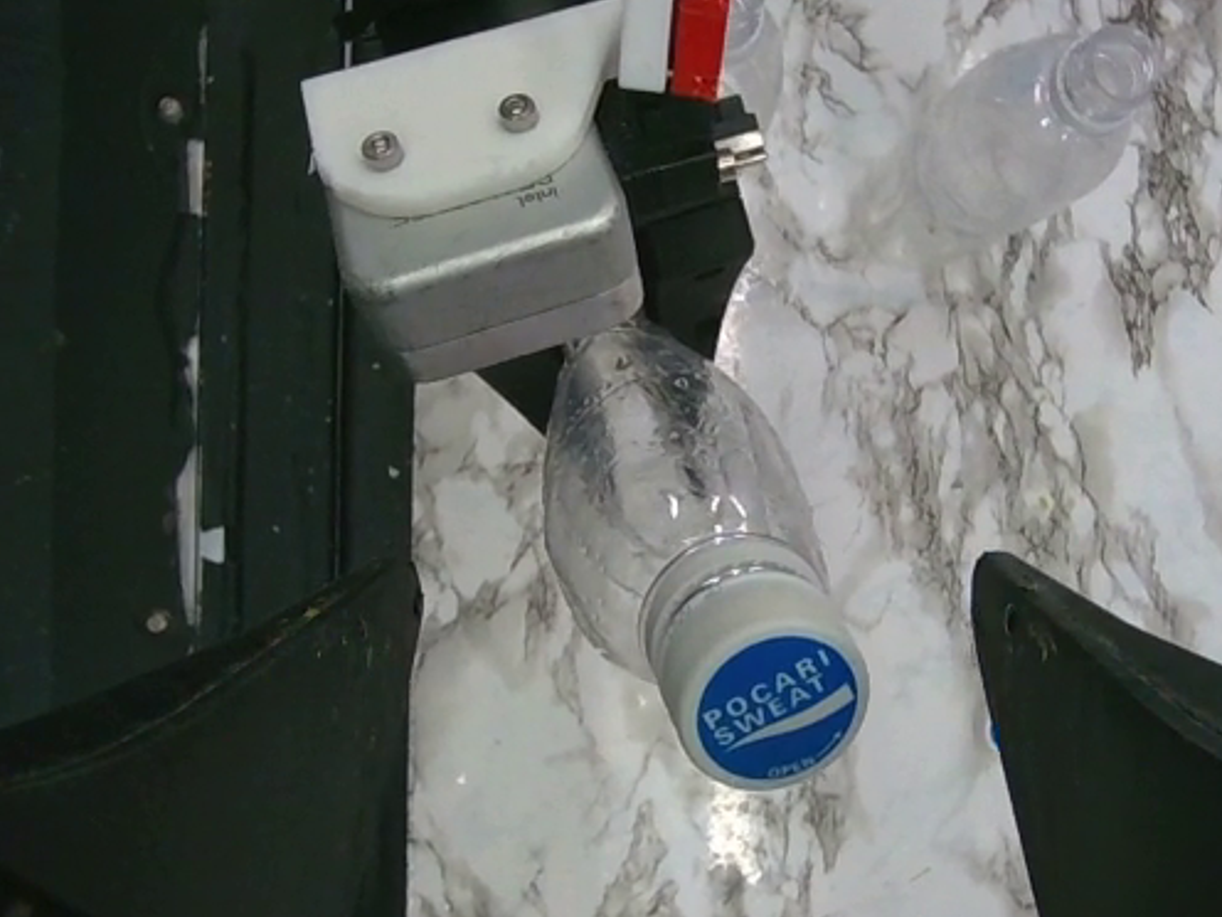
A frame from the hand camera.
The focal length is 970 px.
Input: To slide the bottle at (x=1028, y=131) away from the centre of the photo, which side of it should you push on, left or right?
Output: left
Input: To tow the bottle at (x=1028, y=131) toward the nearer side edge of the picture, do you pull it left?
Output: no
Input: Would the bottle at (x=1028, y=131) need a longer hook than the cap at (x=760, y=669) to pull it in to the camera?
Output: yes
